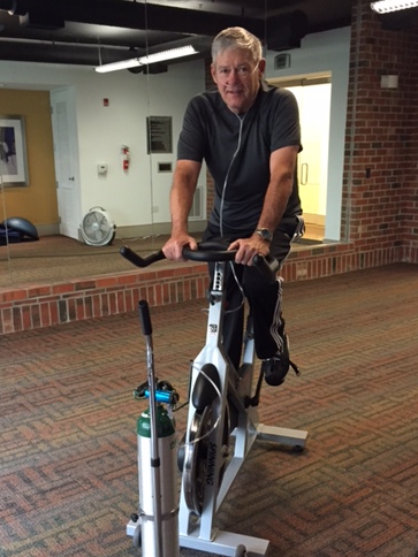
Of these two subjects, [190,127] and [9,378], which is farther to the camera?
[9,378]

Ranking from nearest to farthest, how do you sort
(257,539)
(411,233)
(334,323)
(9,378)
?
1. (257,539)
2. (9,378)
3. (334,323)
4. (411,233)

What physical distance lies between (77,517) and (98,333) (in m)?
2.48

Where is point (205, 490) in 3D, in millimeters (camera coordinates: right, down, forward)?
(-12, 742, 2020)

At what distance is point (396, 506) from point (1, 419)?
6.55 feet

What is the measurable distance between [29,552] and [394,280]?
5271mm

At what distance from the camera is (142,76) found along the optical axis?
232 inches

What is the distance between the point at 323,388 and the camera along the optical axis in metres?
3.47

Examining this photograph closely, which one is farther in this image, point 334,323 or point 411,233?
point 411,233

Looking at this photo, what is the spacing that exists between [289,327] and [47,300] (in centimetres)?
197

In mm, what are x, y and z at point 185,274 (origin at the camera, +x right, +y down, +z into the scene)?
(-218, -36, 5575)

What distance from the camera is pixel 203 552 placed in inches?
79.2

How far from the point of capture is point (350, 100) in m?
6.85

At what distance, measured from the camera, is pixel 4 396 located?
11.0 feet

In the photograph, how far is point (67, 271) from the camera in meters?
5.35

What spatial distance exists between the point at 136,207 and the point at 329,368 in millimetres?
3125

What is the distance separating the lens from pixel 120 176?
625 centimetres

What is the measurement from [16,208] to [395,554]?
4.50 metres

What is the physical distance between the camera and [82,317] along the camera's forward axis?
499 cm

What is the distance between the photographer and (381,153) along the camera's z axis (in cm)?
705

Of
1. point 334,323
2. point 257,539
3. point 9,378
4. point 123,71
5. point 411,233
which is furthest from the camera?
point 411,233

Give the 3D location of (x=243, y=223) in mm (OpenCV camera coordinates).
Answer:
(135, -213, 2325)

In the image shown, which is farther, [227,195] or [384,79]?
[384,79]
